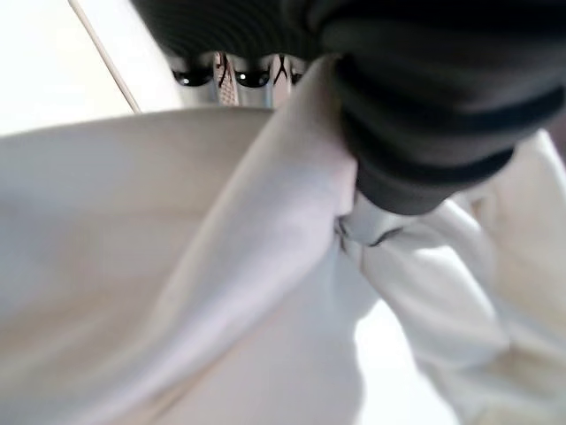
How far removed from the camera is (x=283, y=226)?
2.80 inches

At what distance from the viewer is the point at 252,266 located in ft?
0.236

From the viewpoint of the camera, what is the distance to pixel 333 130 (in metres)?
0.067

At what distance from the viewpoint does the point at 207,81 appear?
112mm

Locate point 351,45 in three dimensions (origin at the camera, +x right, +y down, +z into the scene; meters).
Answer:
(0.011, -0.032, 0.049)

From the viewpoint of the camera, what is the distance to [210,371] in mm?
79

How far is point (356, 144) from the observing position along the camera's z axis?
6.4 centimetres

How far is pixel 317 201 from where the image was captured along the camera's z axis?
0.073 m

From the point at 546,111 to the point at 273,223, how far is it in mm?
67

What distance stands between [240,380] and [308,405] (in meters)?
0.021

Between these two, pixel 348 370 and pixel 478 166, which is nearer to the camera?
pixel 478 166

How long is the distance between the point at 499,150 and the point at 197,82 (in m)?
0.102

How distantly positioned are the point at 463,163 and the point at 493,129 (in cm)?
1.1

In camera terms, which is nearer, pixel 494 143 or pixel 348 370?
pixel 494 143

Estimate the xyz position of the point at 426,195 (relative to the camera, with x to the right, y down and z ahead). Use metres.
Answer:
(0.032, -0.008, 0.065)

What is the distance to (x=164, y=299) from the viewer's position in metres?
0.074
